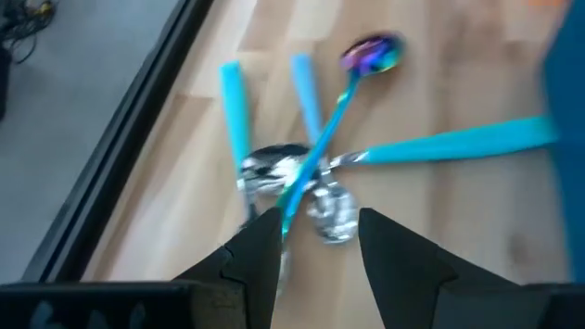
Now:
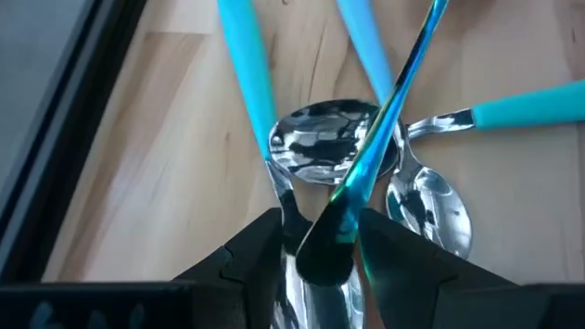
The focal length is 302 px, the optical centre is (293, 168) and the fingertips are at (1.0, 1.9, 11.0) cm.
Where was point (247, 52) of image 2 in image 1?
[236, 111]
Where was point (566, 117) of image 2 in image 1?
[426, 157]
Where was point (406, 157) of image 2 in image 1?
[327, 180]
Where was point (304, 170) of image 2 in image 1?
[262, 185]
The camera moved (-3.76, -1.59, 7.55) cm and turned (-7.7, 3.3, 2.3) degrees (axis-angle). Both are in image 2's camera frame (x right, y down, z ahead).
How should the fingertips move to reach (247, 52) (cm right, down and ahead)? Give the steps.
Match in image 1: (236, 111)
Lens distortion: small
Corrected for the turn = (236, 111) rotated by (7.7, -3.3, -2.3) degrees = (212, 69)
Disparity in x = 212 - 247 = -35 px
Pixels from centre = 212 - 293 = -81 px
Depth = (focal length × move right - pixels from centre × move ahead) / disparity = (302 × (-3.76) - (-81) × 7.55) / (-35) = (-1135.52 - (-611.55)) / (-35) = -523.97 / (-35) = 15.0 cm
Right of the camera = (x - centre x) × depth / focal length = (247 - 293) × 15.0 / 302 = -2.3 cm
Down from the camera = (y - centre y) × depth / focal length = (52 - 168) × 15.0 / 302 = -5.8 cm
From the fingertips = (right, down, depth) - fingertips = (-2.3, -5.8, 15.0) - (1.0, 1.9, 11.0) = (-3.3, -7.7, 4.0) cm
If I closed now, would that point be between the fingertips? no
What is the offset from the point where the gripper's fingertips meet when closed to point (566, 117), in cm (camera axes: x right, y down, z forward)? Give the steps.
Match in image 1: (426, 157)
Lens distortion: small
Corrected for the turn = (426, 157) rotated by (7.7, -3.3, -2.3) degrees = (406, 112)
Disparity in x = 406 - 566 = -160 px
Pixels from centre = 406 - 293 = 113 px
Depth = (focal length × move right - pixels from centre × move ahead) / disparity = (302 × (-3.76) - 113 × 7.55) / (-160) = (-1135.52 - 853.15) / (-160) = -1988.67 / (-160) = 12.4 cm
Right of the camera ≈ 11.4 cm
Down from the camera ≈ -2.1 cm
From the fingertips = (right, down, depth) - fingertips = (11.4, -2.1, 12.4) - (1.0, 1.9, 11.0) = (10.4, -4.0, 1.4) cm
If I closed now, would that point be between the fingertips? no
